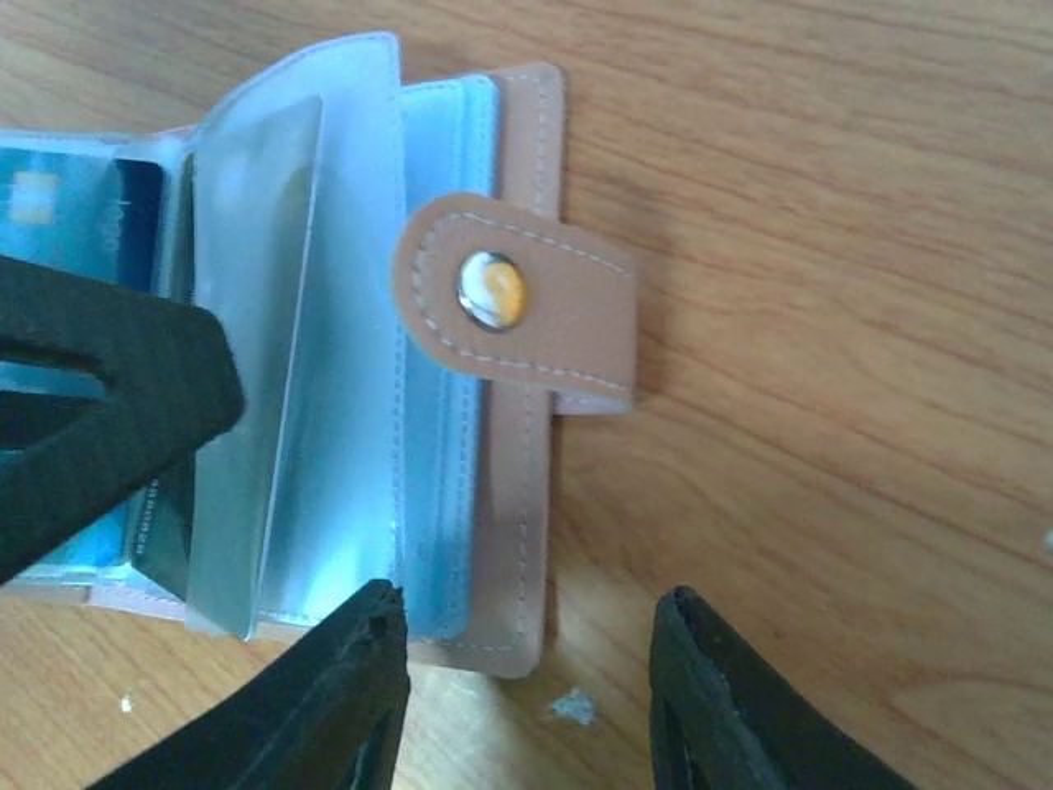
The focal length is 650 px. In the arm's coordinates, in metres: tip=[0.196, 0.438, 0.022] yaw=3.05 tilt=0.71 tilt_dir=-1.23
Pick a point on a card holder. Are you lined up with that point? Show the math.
Card holder: pixel (341, 190)
Going straight down, the gripper lands at: (551, 603)
Gap right in the picture: about -0.028 m
Gap up in the picture: about 0.066 m
Picture right, in the arm's axes = (cos(yaw), sin(yaw)) = (cos(3.05), sin(3.05)) = (-0.996, 0.091)
Picture up, in the arm's axes = (-sin(yaw), cos(yaw)) = (-0.091, -0.996)
Move = gap right * picture right + gap up * picture up = -0.028 * (-0.996, 0.091) + 0.066 * (-0.091, -0.996) = (0.022, -0.068) m
Target = tip + move = (0.196, 0.438) + (0.022, -0.068) = (0.218, 0.370) m
Length of the move = sqrt(0.022^2 + (-0.068)^2) = 0.071 m
Lined up (within 0.02 m)? 0.071 >= 0.02, so no
